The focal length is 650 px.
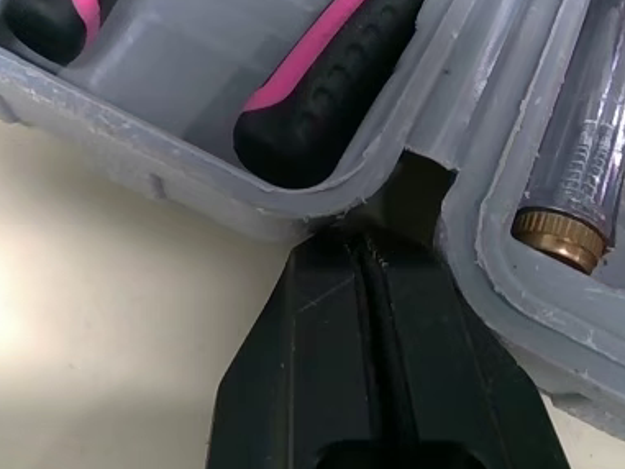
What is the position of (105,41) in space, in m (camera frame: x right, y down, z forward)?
(-0.032, -0.030, 0.096)

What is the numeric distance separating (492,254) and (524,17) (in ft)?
0.124

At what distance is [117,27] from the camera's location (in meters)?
0.097

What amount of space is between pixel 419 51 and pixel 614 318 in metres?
0.044

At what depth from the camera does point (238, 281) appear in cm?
9.1

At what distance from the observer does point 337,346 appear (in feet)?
0.221

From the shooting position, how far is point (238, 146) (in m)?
0.086

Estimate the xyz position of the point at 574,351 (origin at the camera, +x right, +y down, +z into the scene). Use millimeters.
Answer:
(31, 14, 78)

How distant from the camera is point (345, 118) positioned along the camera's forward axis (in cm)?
8.8

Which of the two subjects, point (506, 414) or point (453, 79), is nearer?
point (506, 414)

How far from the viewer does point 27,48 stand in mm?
89

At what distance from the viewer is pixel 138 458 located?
85mm

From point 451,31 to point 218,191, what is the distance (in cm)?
4.1

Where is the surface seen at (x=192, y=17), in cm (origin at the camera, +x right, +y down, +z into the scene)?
(-1.9, -3.5, 10.1)

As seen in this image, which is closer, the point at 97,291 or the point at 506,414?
the point at 506,414

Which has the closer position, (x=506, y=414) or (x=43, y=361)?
(x=506, y=414)

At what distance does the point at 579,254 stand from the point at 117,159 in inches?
2.50

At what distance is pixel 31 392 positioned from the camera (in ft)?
0.283

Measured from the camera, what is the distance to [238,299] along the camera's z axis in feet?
0.297
